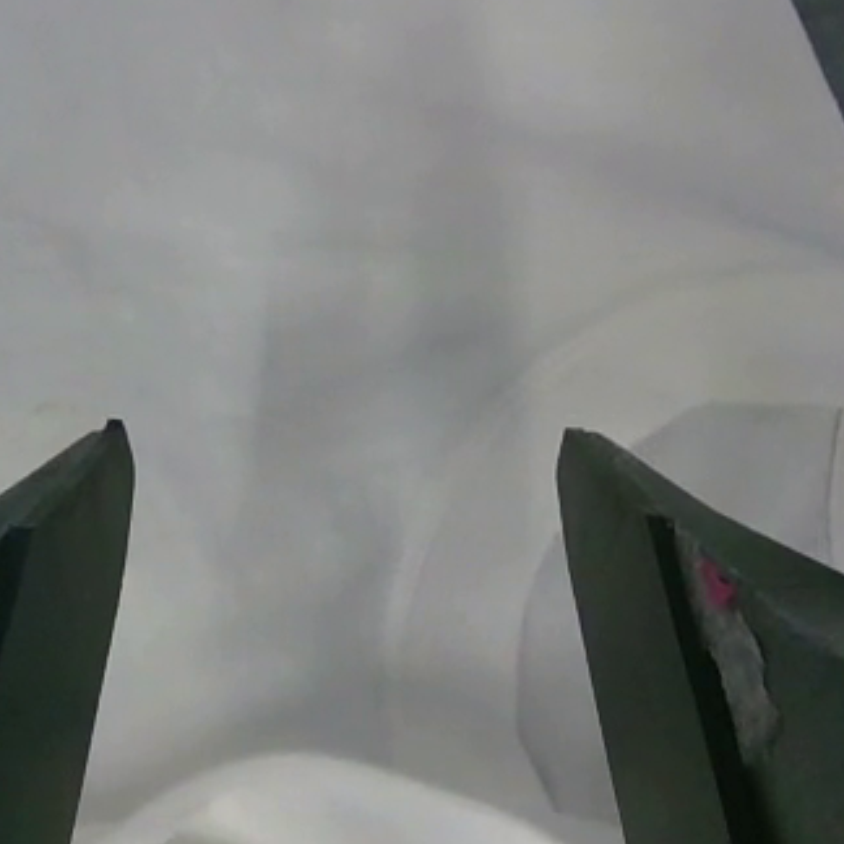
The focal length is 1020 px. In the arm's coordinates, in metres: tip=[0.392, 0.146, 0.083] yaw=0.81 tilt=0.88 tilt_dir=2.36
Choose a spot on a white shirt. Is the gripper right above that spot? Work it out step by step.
White shirt: pixel (300, 84)
Going straight down, the gripper lands at: (340, 419)
Offset right in the image ≈ -0.008 m
Offset up in the image ≈ 0.070 m
Image right, in the arm's axes = (cos(yaw), sin(yaw)) = (cos(0.81), sin(0.81)) = (0.689, 0.724)
Image up, in the arm's axes = (-sin(yaw), cos(yaw)) = (-0.724, 0.689)
Move = offset right * image right + offset up * image up = -0.008 * (0.689, 0.724) + 0.070 * (-0.724, 0.689) = (-0.056, 0.042) m
Goal = tip + move = (0.392, 0.146) + (-0.056, 0.042) = (0.336, 0.188) m
Length of the move = sqrt((-0.056)^2 + 0.042^2) = 0.070 m
Lined up (within 0.02 m)? 0.070 >= 0.02, so no
